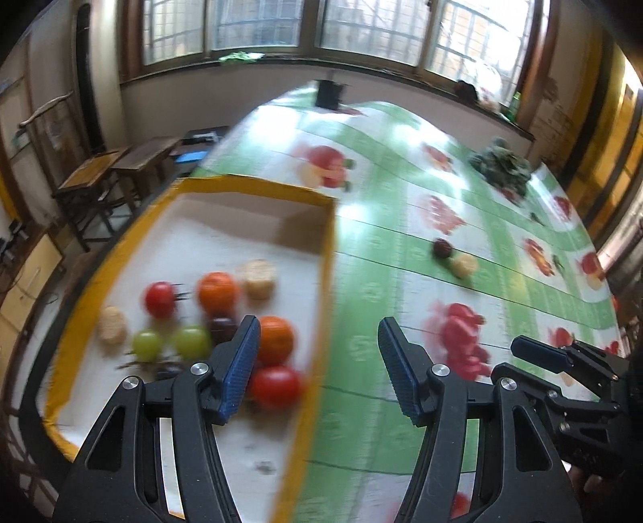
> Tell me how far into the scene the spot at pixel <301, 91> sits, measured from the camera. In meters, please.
0.455
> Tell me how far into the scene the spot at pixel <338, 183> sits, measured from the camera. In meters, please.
0.322
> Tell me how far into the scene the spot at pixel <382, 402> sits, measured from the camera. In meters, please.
0.161
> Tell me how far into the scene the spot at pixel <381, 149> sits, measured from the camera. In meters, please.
0.383
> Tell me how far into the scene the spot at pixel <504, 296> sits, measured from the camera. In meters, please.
0.240
